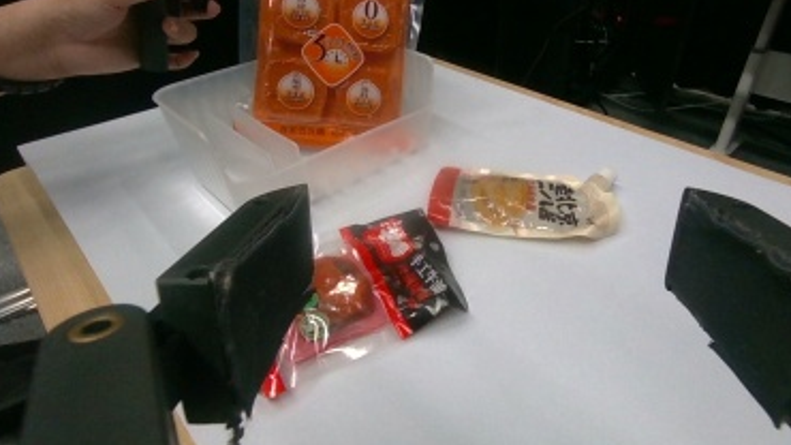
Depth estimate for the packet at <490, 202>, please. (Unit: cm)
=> Estimated at 39.8 centimetres.
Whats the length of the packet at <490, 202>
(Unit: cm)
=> It's 16.3 centimetres long.
